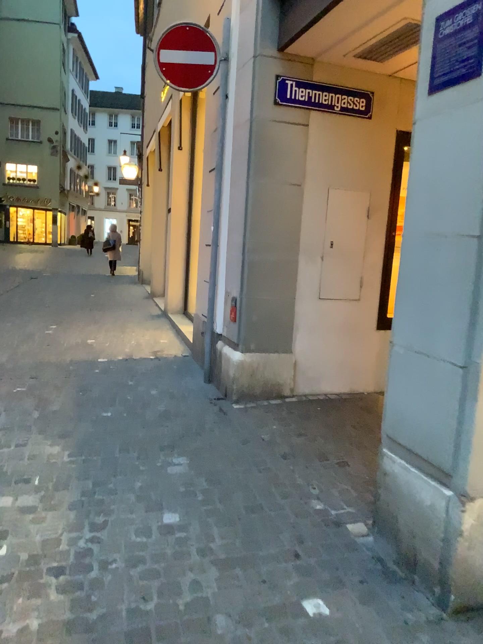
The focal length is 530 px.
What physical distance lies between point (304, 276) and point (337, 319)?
487mm

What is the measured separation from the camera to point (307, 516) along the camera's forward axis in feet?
8.30

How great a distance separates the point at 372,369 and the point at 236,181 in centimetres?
198

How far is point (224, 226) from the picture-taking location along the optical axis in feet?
14.9

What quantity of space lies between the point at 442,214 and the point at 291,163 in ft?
7.81

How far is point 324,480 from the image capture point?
290 centimetres

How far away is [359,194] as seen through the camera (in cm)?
438

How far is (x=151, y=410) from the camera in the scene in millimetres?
3979

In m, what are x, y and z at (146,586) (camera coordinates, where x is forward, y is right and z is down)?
(1.98, -0.35, 1.01)

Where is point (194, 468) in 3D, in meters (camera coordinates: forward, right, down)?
(3.02, -0.26, 0.86)

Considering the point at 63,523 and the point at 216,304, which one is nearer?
the point at 63,523

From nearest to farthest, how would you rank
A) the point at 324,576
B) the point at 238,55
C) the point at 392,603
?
the point at 392,603
the point at 324,576
the point at 238,55

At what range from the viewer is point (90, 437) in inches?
134

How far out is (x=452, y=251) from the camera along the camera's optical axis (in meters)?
1.86

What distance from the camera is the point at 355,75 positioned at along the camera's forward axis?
13.8ft

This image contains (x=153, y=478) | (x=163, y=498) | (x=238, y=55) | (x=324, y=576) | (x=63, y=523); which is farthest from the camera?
(x=238, y=55)

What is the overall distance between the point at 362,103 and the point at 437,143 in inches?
101

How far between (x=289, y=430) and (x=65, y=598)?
202 cm

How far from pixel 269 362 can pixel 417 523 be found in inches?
91.7

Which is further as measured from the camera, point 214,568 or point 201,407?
point 201,407

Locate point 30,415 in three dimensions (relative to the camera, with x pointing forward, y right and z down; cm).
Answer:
(379, -149, 71)

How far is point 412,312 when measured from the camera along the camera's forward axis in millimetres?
2104
